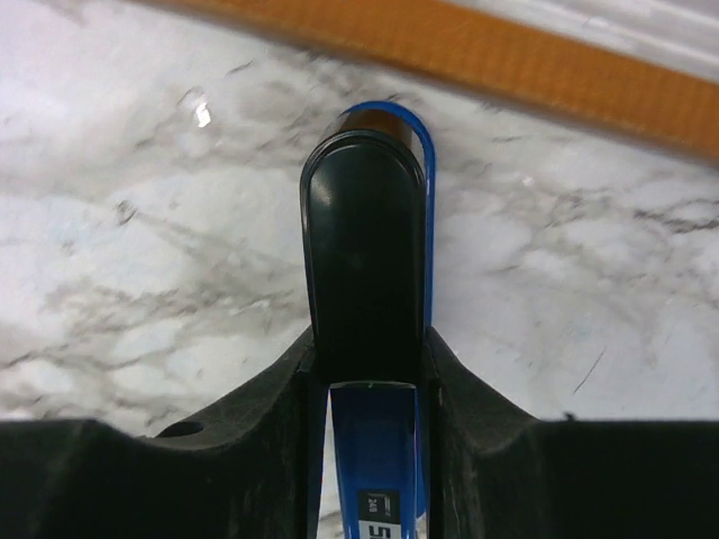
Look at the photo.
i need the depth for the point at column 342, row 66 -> approximately 0.16 meters
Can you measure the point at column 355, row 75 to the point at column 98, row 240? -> approximately 0.11 meters
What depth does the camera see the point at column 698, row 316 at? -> approximately 0.17 meters
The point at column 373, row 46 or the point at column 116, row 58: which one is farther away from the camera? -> the point at column 116, row 58
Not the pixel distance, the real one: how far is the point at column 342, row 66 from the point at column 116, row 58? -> approximately 0.07 meters
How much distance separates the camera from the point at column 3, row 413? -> approximately 0.20 meters
